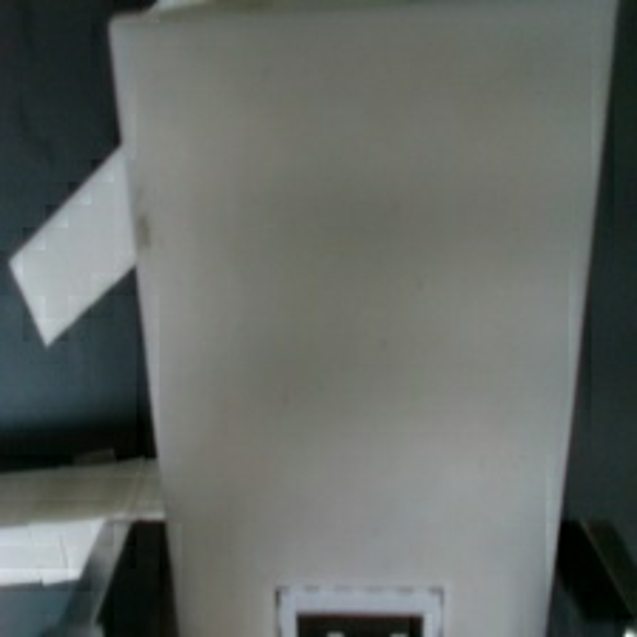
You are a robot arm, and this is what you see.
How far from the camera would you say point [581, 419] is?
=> 25.3 cm.
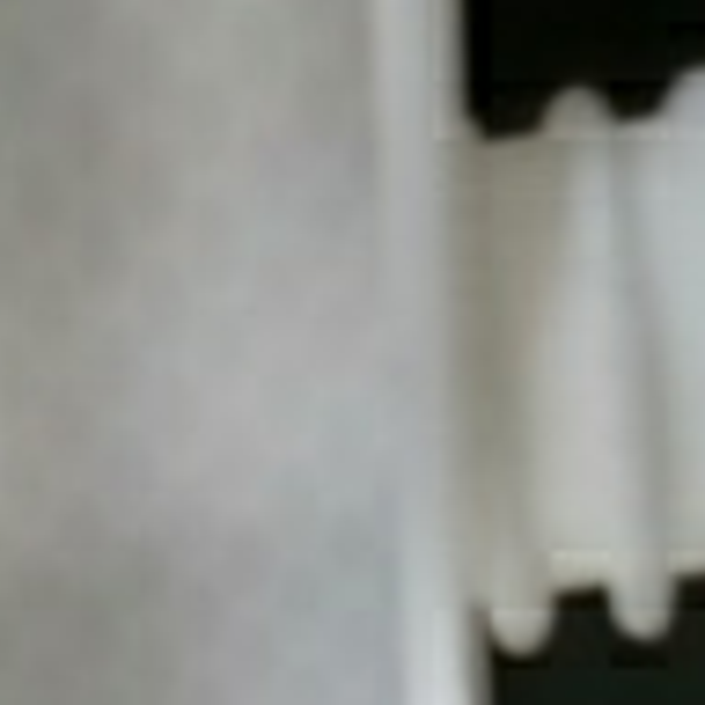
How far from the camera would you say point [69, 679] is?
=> 13.3 cm.
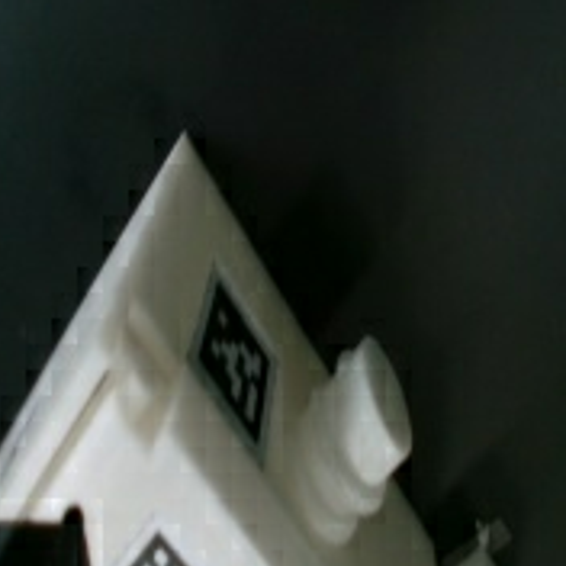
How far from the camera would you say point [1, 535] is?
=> 7.3 cm.
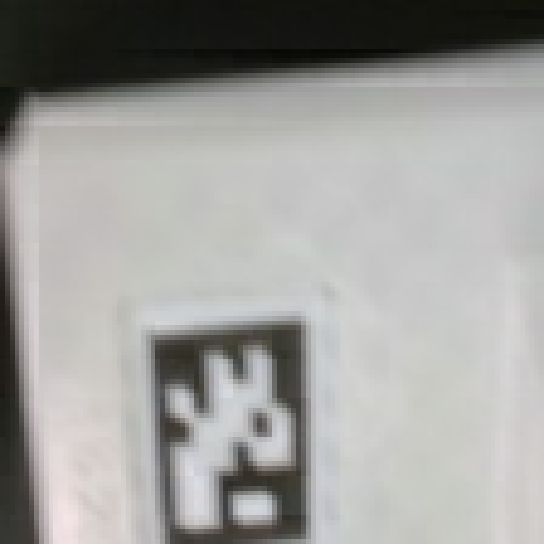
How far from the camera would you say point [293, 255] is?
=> 9.1 cm.
